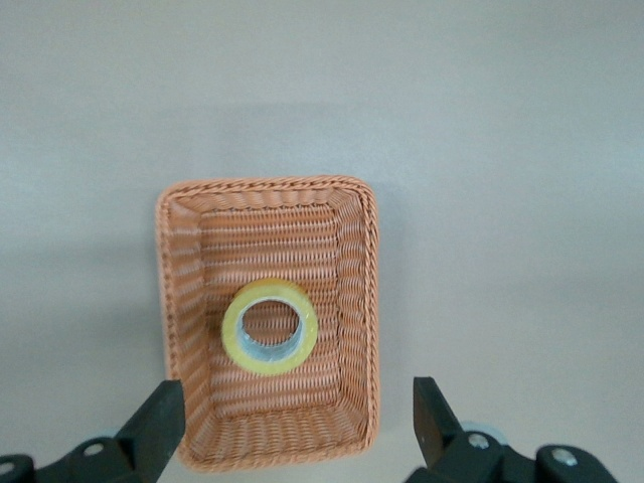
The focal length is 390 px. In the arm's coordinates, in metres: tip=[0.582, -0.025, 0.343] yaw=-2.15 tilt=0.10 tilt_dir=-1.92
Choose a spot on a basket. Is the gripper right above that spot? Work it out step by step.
Basket: at (228, 233)
Spot straight below the gripper: (287, 265)
Gap right in the picture ≈ -0.072 m
Gap up in the picture ≈ 0.041 m
Picture right, in the arm's axes = (cos(yaw), sin(yaw)) = (cos(-2.15), sin(-2.15)) = (-0.547, -0.837)
Picture up, in the arm's axes = (-sin(yaw), cos(yaw)) = (0.837, -0.547)
Move = gap right × picture right + gap up × picture up = -0.072 × (-0.547, -0.837) + 0.041 × (0.837, -0.547) = (0.074, 0.038) m
Target = tip + move = (0.582, -0.025) + (0.074, 0.038) = (0.656, 0.013) m
Length of the move = √(0.074² + 0.038²) = 0.083 m
Lined up (within 0.02 m)? 0.083 ≥ 0.02, so no
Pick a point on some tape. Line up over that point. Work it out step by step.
Tape: at (258, 357)
Spot straight below the gripper: (287, 265)
Gap right in the picture ≈ -0.038 m
Gap up in the picture ≈ -0.105 m
Picture right, in the arm's axes = (cos(yaw), sin(yaw)) = (cos(-2.15), sin(-2.15)) = (-0.547, -0.837)
Picture up, in the arm's axes = (-sin(yaw), cos(yaw)) = (0.837, -0.547)
Move = gap right × picture right + gap up × picture up = -0.038 × (-0.547, -0.837) + (-0.105) × (0.837, -0.547) = (-0.067, 0.089) m
Target = tip + move = (0.582, -0.025) + (-0.067, 0.089) = (0.515, 0.064) m
Length of the move = √((-0.067)² + 0.089²) = 0.111 m
Lined up before moving (within 0.02 m)? 0.111 ≥ 0.02, so no
